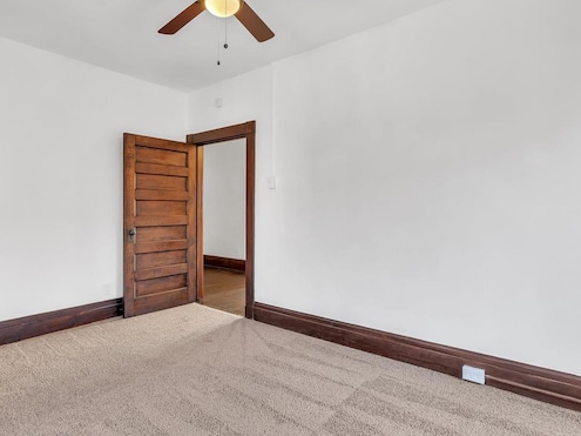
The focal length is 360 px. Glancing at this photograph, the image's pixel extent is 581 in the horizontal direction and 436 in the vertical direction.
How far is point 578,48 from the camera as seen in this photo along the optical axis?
2.29 metres

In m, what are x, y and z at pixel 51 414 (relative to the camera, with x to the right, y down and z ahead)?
(-1.39, 1.13, 1.98)

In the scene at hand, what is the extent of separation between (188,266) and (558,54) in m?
3.96

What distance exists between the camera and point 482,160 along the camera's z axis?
258cm

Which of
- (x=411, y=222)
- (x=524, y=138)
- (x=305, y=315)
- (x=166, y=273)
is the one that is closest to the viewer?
(x=524, y=138)

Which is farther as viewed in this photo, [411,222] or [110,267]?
[110,267]

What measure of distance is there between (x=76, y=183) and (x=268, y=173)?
1.97 meters

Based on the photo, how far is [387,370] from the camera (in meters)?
2.71

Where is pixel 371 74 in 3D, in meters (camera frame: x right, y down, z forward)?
(0.67, -1.21, 3.09)

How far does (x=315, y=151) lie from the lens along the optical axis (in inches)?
135

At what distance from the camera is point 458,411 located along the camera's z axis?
7.16 feet

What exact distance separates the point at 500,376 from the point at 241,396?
5.67ft

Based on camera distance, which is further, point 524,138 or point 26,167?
point 26,167

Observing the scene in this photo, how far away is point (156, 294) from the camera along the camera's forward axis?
4.10 m

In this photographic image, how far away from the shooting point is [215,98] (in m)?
4.31

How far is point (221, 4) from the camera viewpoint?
6.63ft

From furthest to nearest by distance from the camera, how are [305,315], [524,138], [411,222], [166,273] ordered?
[166,273], [305,315], [411,222], [524,138]

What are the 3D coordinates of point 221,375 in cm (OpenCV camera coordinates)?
(-50, 113, 254)

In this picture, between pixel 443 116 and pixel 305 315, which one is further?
pixel 305 315

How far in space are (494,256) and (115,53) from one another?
12.2 feet

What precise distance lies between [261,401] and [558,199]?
2.22m

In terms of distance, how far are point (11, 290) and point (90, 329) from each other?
79 centimetres

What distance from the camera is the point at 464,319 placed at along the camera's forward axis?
2.65m
